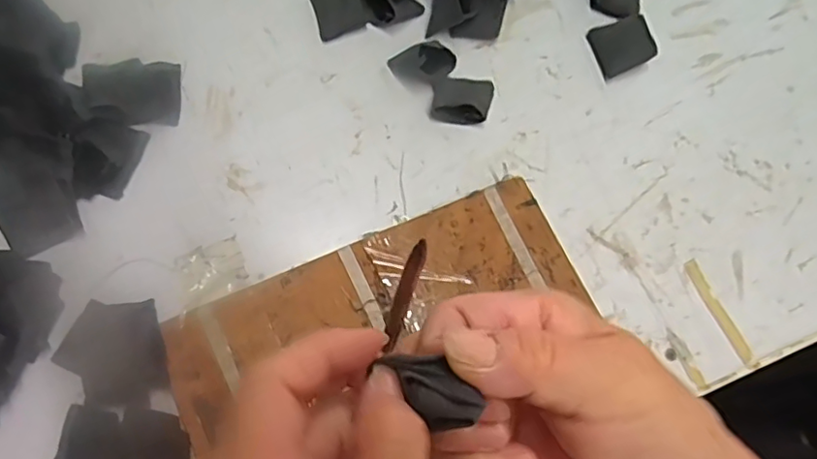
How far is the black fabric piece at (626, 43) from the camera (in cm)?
42.6
